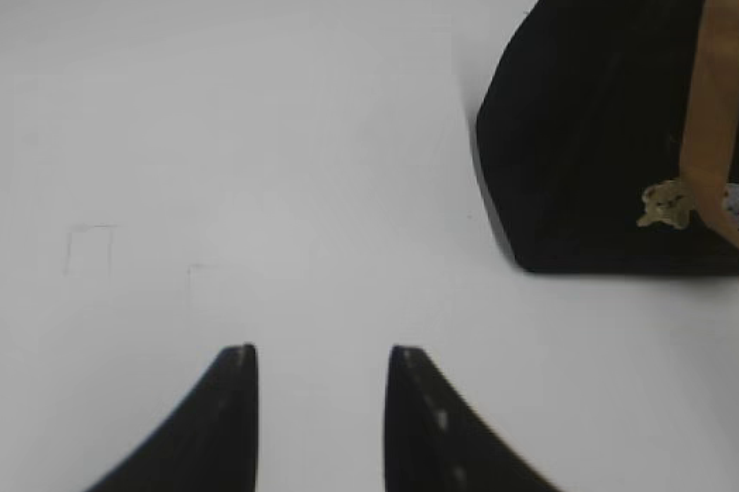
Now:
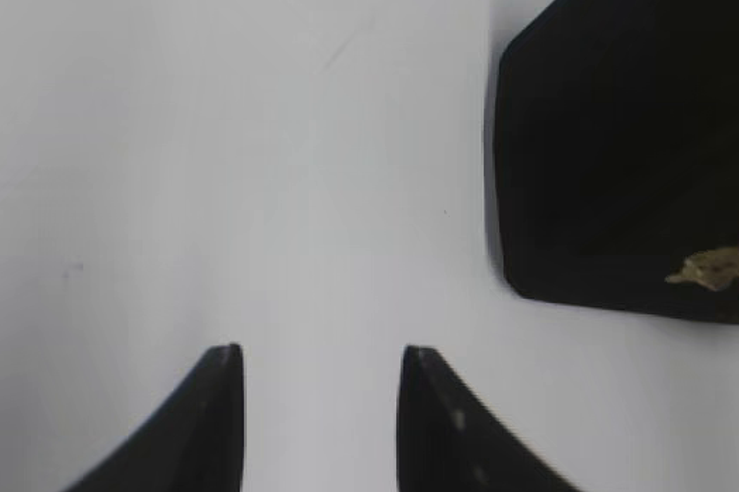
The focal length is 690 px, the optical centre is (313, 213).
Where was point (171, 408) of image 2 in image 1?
on the gripper
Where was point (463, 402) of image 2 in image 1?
on the gripper
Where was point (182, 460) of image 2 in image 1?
on the gripper
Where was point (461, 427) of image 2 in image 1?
on the gripper
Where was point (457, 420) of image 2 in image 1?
on the gripper
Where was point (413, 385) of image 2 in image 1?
on the gripper
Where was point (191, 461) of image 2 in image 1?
on the gripper
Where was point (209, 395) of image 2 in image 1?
on the gripper
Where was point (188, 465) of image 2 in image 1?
on the gripper
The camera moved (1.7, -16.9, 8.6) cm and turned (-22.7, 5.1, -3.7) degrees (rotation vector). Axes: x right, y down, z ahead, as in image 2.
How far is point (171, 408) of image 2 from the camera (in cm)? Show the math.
Same point in image 1: it moves with the camera, so can't triangulate
Depth by eye ≈ 9.3 cm
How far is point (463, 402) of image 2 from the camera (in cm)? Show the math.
Same point in image 1: it moves with the camera, so can't triangulate
Depth by eye ≈ 9.7 cm
